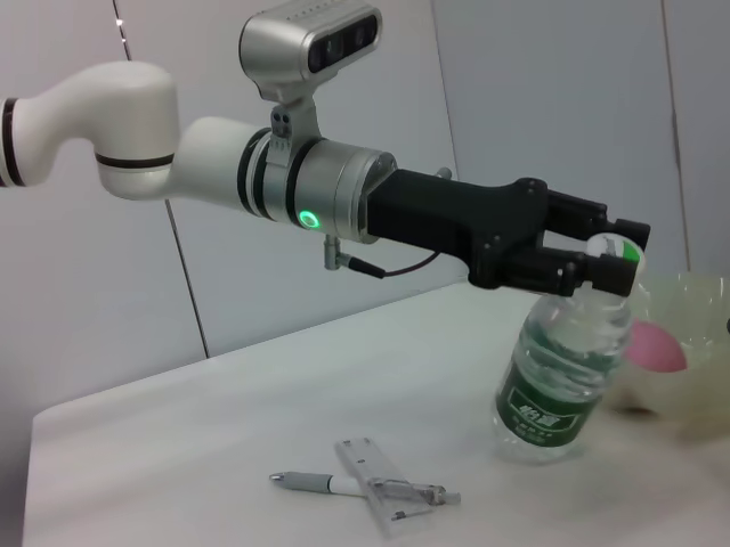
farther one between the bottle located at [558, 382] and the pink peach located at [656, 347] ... the pink peach
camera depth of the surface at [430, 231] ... 0.386 m
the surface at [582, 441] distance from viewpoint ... 0.497 m
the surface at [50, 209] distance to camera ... 0.791 m
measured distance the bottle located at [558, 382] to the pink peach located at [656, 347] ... 0.123 m
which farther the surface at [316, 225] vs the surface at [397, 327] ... the surface at [397, 327]
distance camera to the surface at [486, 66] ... 0.865 m
